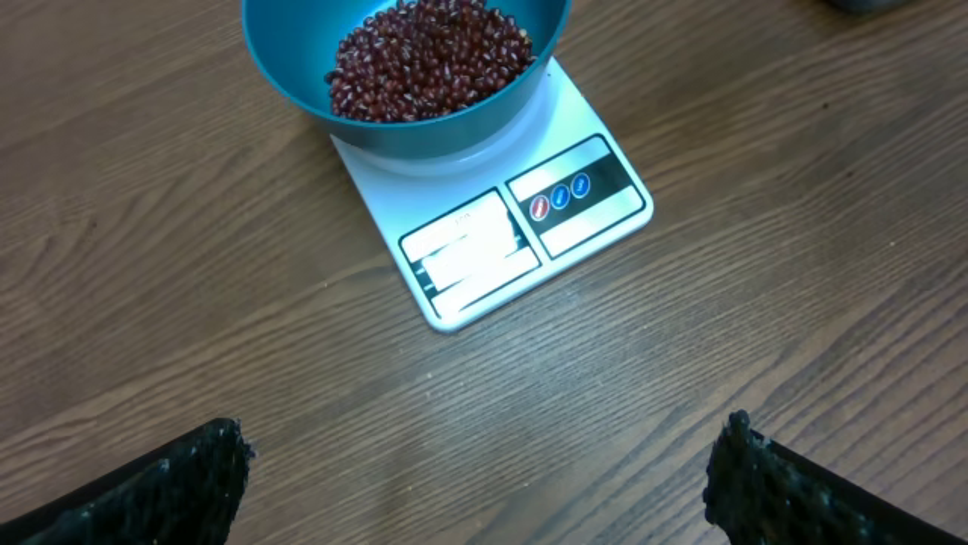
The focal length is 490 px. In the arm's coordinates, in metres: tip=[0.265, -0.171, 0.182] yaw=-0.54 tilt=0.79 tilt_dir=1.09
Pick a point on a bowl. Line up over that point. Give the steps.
Bowl: pixel (297, 29)
Where the gripper would land: (504, 444)
Offset right in the picture ≈ -0.116 m
Offset up in the picture ≈ 0.225 m
Picture right, in the arm's axes = (cos(yaw), sin(yaw)) = (cos(-0.54), sin(-0.54)) = (0.858, -0.514)
Picture up, in the arm's axes = (-sin(yaw), cos(yaw)) = (0.514, 0.858)
Move = offset right × picture right + offset up × picture up = -0.116 × (0.858, -0.514) + 0.225 × (0.514, 0.858) = (0.016, 0.253) m
Goal = tip + move = (0.265, -0.171) + (0.016, 0.253) = (0.281, 0.082) m
Length of the move = √(0.016² + 0.253²) = 0.254 m
Lined up before the move (within 0.02 m)? 0.254 ≥ 0.02, so no
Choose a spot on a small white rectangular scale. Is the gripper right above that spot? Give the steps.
Small white rectangular scale: pixel (495, 212)
Where the gripper would land: (504, 444)
Offset right in the picture ≈ -0.005 m
Offset up in the picture ≈ 0.130 m
Picture right, in the arm's axes = (cos(yaw), sin(yaw)) = (cos(-0.54), sin(-0.54)) = (0.858, -0.514)
Picture up, in the arm's axes = (-sin(yaw), cos(yaw)) = (0.514, 0.858)
Move = offset right × picture right + offset up × picture up = -0.005 × (0.858, -0.514) + 0.130 × (0.514, 0.858) = (0.063, 0.114) m
Goal = tip + move = (0.265, -0.171) + (0.063, 0.114) = (0.328, -0.057) m
Length of the move = √(0.063² + 0.114²) = 0.130 m
Lined up (within 0.02 m)? 0.130 ≥ 0.02, so no
